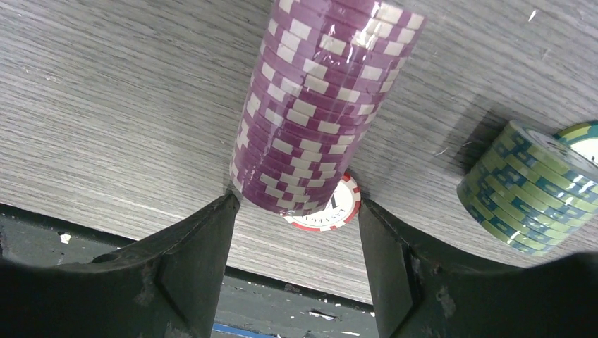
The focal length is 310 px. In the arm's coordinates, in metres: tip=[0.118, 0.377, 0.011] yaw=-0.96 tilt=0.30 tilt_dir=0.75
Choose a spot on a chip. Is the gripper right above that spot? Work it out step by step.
Chip: pixel (324, 221)
Where the gripper would land: (294, 202)
Offset right in the image ≈ 0.015 m
Offset up in the image ≈ -0.008 m
Image right, in the arm's axes = (cos(yaw), sin(yaw)) = (cos(-0.96), sin(-0.96)) = (0.574, -0.819)
Image up, in the arm's axes = (-sin(yaw), cos(yaw)) = (0.819, 0.574)
Move = offset right * image right + offset up * image up = 0.015 * (0.574, -0.819) + (-0.008) * (0.819, 0.574) = (0.002, -0.017) m
Goal = tip + move = (0.118, 0.377) + (0.002, -0.017) = (0.120, 0.360) m
Distance to move = sqrt(0.002^2 + (-0.017)^2) = 0.017 m
Lined up (within 0.02 m)? 0.017 < 0.02, so yes
